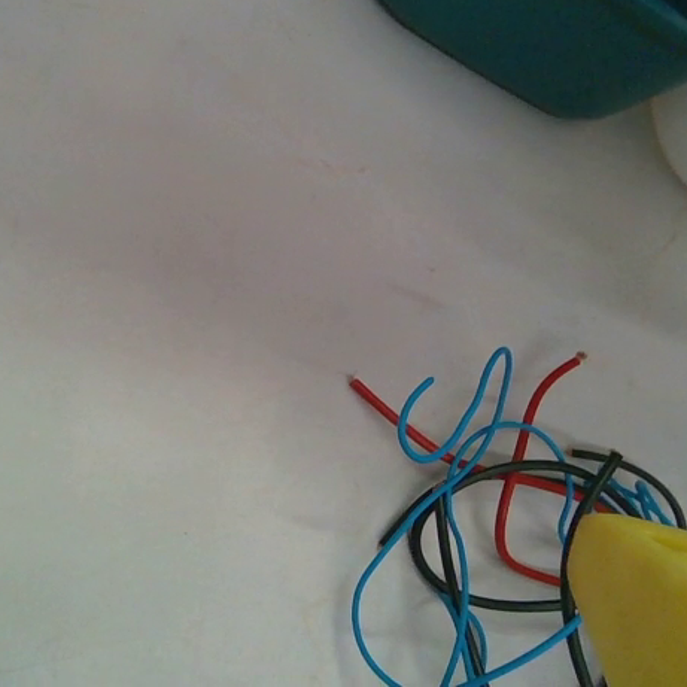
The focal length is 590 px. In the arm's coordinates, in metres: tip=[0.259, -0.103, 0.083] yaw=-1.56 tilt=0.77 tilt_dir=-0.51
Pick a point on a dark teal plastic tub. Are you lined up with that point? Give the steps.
Dark teal plastic tub: at (584, 45)
Spot straight below the gripper: (161, 509)
Offset right in the image ≈ 0.133 m
Offset up in the image ≈ 0.152 m
Image right, in the arm's axes = (cos(yaw), sin(yaw)) = (cos(-1.56), sin(-1.56)) = (0.011, -1.000)
Image up, in the arm's axes = (-sin(yaw), cos(yaw)) = (1.000, 0.011)
Move = offset right × image right + offset up × image up = 0.133 × (0.011, -1.000) + 0.152 × (1.000, 0.011) = (0.153, -0.131) m
Goal = tip + move = (0.259, -0.103) + (0.153, -0.131) = (0.412, -0.234) m
Length of the move = √(0.153² + (-0.131)²) = 0.201 m
Lined up (within 0.02 m)? 0.201 ≥ 0.02, so no
